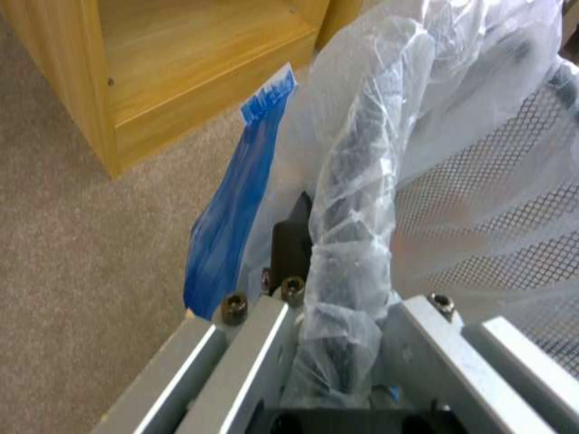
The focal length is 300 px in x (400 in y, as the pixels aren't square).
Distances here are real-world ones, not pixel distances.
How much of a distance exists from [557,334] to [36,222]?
0.619 m

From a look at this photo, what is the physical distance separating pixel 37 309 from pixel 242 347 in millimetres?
468

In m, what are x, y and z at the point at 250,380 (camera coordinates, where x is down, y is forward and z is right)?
(0.030, 0.071, -0.009)

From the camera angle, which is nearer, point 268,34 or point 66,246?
point 66,246

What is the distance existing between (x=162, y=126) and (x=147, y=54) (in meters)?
0.099

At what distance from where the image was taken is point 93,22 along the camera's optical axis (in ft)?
1.162

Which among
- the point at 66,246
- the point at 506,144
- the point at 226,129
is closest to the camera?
the point at 506,144

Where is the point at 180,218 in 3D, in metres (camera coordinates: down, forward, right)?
(0.003, 0.526, -0.193)

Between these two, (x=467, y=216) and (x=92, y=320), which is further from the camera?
(x=92, y=320)

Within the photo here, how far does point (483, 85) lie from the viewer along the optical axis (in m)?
0.153

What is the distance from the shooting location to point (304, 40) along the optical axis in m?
0.742

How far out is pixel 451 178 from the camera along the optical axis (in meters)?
0.208

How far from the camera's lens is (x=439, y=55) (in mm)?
113

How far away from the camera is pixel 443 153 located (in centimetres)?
19.1

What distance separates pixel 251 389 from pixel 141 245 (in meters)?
0.475

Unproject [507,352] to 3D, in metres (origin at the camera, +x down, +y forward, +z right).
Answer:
(0.026, 0.074, 0.055)

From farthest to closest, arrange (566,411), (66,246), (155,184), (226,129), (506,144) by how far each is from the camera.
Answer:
(226,129), (155,184), (66,246), (506,144), (566,411)

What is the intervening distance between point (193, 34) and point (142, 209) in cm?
28.1

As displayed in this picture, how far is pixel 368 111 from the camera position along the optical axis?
10.0cm

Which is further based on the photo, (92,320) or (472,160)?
(92,320)

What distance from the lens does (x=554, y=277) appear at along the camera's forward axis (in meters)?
0.195

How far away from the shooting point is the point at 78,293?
1.397ft

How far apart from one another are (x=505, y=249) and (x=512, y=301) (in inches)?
1.10
